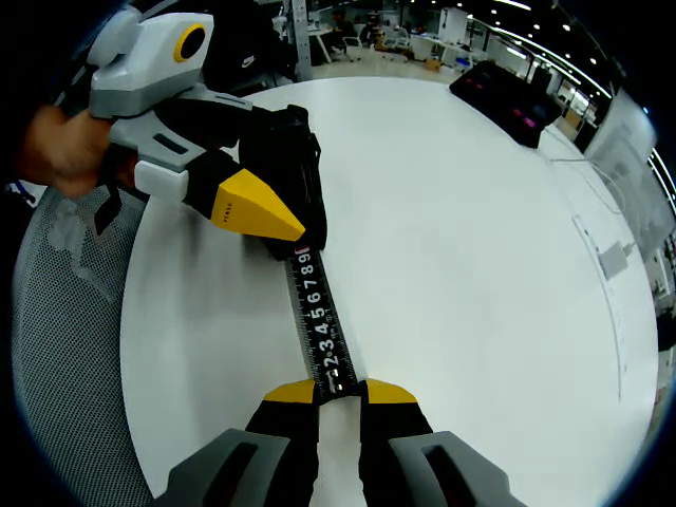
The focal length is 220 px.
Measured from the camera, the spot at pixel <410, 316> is 13.8 centimeters away.
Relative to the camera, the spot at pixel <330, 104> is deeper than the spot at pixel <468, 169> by 7.8 centimeters.
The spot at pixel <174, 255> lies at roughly 17.1 centimeters from the camera.
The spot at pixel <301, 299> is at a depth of 12.2 centimeters.
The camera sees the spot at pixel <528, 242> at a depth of 15.7 centimeters.
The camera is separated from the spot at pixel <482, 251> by 15.5 centimeters.
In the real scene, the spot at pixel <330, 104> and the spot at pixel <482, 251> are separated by 30.3 centimeters, point to point.
